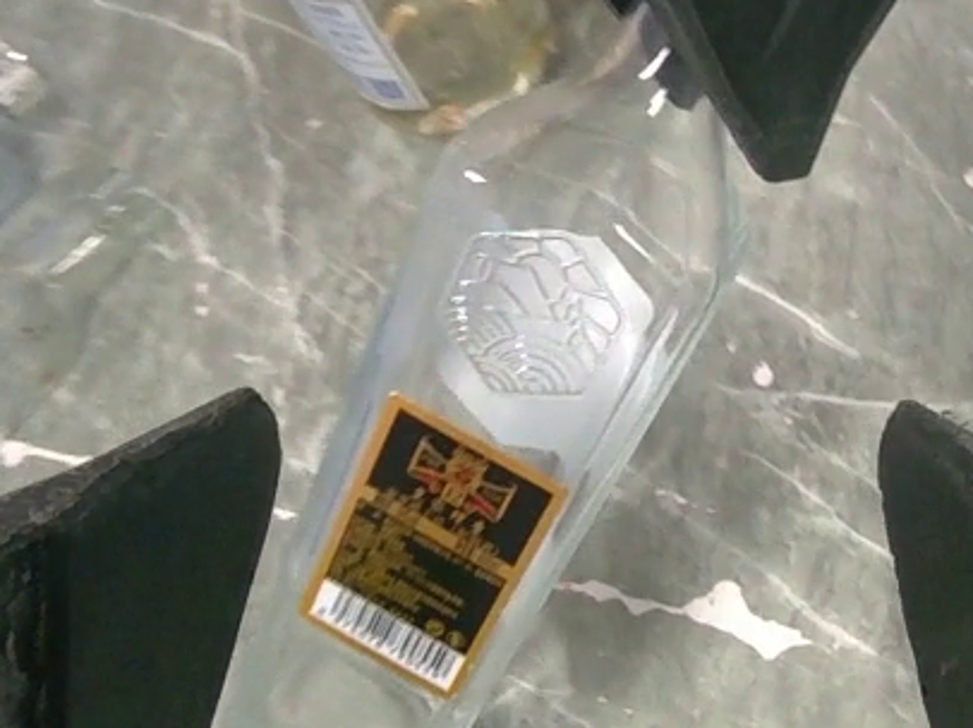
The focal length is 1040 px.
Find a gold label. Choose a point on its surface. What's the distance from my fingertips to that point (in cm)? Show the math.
Where the fingertips would meet: pixel (575, 420), depth: about 14.9 cm
Gold label: pixel (446, 513), depth: about 23.5 cm
Ahead = object depth - fingertip depth = 23.5 - 14.9 = 8.6 cm
Right of the fingertips: about -3.3 cm
Down from the fingertips: about 3.1 cm
Straight-line distance = sqrt(ahead^2 + right^2 + down^2) = sqrt(8.6^2 + (-3.3)^2 + 3.1^2) = 9.7 cm
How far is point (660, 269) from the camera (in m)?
0.208
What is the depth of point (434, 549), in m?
0.239
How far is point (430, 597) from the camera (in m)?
0.244
